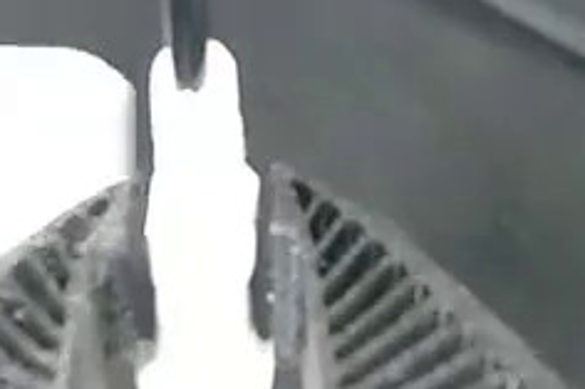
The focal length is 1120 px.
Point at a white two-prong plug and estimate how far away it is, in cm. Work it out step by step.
Pixel: (202, 315)
Edges: (145, 226), (256, 226)
Size in the image = 256 - 145 = 111 px
Real size ~ 1.3 cm
Distance from the camera = focal length * real size / size in the image = 1120 * 1.3 / 111 = 13.1 cm
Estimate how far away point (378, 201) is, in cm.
19.1
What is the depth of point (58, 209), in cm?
17.3
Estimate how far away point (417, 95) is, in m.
0.192
